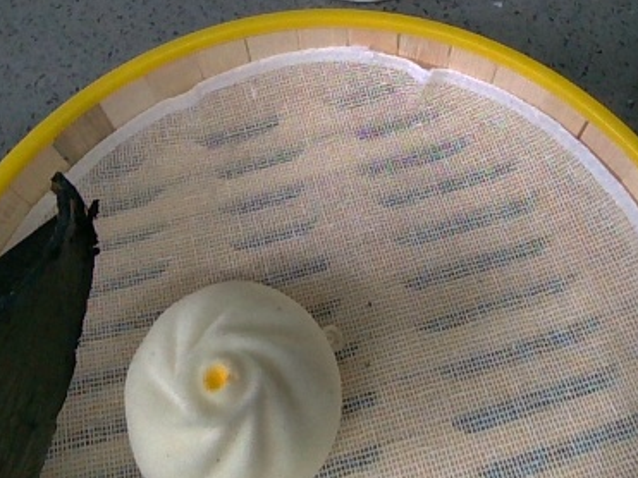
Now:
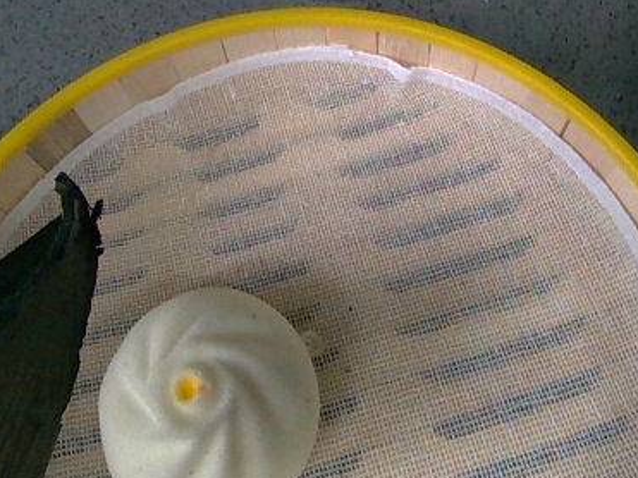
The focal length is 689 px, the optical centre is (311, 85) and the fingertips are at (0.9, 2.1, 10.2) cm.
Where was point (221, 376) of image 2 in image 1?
[248, 366]
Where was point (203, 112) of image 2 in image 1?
[225, 110]
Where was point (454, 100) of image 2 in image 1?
[473, 102]
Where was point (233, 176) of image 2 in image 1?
[254, 173]
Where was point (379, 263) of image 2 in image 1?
[398, 261]
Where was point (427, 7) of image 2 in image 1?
[442, 12]
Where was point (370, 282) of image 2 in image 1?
[389, 279]
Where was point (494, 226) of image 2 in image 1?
[511, 225]
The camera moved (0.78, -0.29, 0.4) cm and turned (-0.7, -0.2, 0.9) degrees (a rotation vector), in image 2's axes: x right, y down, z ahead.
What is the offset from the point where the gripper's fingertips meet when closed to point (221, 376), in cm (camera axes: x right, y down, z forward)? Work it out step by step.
Same point in image 1: (248, 366)
Lens distortion: small
Corrected for the turn = (248, 366) rotated by (0.7, 0.2, -0.9) degrees = (255, 357)
Parallax in x = 255 - 221 = 34 px
Pixels from centre = 255 - 311 = -56 px
Depth = (focal length * move right - pixels from centre * move ahead) / parallax = (689 * 0.78 - (-56) * 0.4) / 34 = (537.42 - (-22.4)) / 34 = 559.82 / 34 = 16.5 cm
Right of the camera = (x - centre x) * depth / focal length = (221 - 311) * 16.5 / 689 = -2.2 cm
Down from the camera = (y - centre y) * depth / focal length = (376 - 85) * 16.5 / 689 = 7.0 cm
From the fingertips = (right, down, depth) - fingertips = (-2.2, 7.0, 16.5) - (0.9, 2.1, 10.2) = (-3.1, 4.9, 6.3) cm
Is that point where the fingertips would close? no
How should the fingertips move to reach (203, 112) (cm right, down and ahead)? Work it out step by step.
Same point in image 1: (225, 110)
Lens distortion: small
Corrected for the turn = (225, 110) rotated by (0.7, 0.2, -0.9) degrees = (228, 103)
Parallax in x = 228 - 203 = 25 px
Pixels from centre = 228 - 311 = -83 px
Depth = (focal length * move right - pixels from centre * move ahead) / parallax = (689 * 0.78 - (-83) * 0.4) / 25 = (537.42 - (-33.2)) / 25 = 570.62 / 25 = 22.8 cm
Right of the camera = (x - centre x) * depth / focal length = (203 - 311) * 22.8 / 689 = -3.6 cm
Down from the camera = (y - centre y) * depth / focal length = (112 - 85) * 22.8 / 689 = 0.9 cm
From the fingertips = (right, down, depth) - fingertips = (-3.6, 0.9, 22.8) - (0.9, 2.1, 10.2) = (-4.5, -1.2, 12.6) cm
Is that point where the fingertips would close? no
